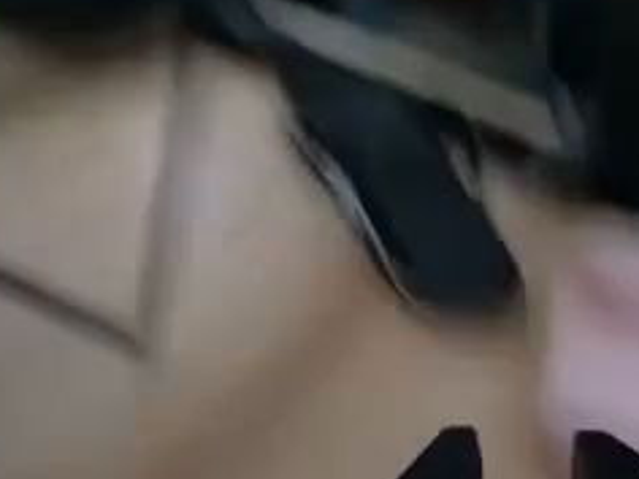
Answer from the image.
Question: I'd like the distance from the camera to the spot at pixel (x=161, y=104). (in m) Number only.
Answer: 0.668

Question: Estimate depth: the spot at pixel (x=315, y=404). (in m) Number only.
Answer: 0.402

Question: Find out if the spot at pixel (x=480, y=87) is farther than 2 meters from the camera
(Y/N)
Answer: N

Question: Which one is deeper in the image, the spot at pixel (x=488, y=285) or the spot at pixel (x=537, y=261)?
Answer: spot at pixel (x=537, y=261)

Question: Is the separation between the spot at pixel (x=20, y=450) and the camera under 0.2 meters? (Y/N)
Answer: N

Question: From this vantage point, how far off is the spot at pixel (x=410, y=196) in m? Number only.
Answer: 0.563

